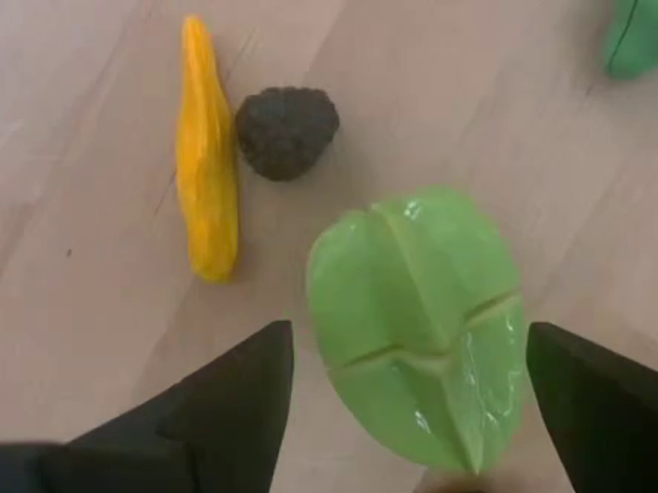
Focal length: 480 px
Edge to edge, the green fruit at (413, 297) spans 4.9 cm.
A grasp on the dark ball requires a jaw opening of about 2.4 cm.
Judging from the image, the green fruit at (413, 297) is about 6.9 cm long.
